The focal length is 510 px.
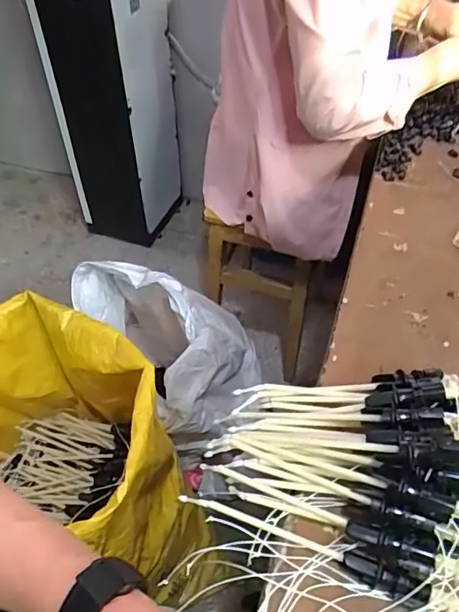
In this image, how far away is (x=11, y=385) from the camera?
2.535 feet

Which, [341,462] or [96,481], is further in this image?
[96,481]

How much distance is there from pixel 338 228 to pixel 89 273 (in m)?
0.450

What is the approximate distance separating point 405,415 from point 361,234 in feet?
1.028

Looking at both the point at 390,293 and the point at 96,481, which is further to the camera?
the point at 96,481

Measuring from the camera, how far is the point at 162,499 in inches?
29.46

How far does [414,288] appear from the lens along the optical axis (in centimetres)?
61.0

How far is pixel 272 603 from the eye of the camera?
350 mm

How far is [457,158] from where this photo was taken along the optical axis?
804 mm

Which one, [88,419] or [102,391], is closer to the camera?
[102,391]

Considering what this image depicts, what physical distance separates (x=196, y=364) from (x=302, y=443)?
0.409 metres

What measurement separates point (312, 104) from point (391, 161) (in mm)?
157

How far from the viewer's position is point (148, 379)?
61.3 centimetres

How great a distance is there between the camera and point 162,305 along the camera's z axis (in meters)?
0.926

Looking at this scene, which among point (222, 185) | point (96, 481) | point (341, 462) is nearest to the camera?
point (341, 462)

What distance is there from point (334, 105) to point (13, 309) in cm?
52.6

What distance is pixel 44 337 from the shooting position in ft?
2.586

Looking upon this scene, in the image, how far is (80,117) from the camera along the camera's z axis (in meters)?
1.352

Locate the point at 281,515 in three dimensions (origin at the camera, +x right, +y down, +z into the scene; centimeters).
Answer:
(4.1, 17.4, 39.4)

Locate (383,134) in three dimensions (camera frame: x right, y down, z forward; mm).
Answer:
(230, -248, 808)

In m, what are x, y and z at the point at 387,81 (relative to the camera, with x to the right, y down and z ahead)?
(0.212, -0.296, 0.740)

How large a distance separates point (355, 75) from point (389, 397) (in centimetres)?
47.1

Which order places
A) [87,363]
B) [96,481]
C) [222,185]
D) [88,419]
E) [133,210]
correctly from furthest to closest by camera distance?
1. [133,210]
2. [222,185]
3. [88,419]
4. [96,481]
5. [87,363]
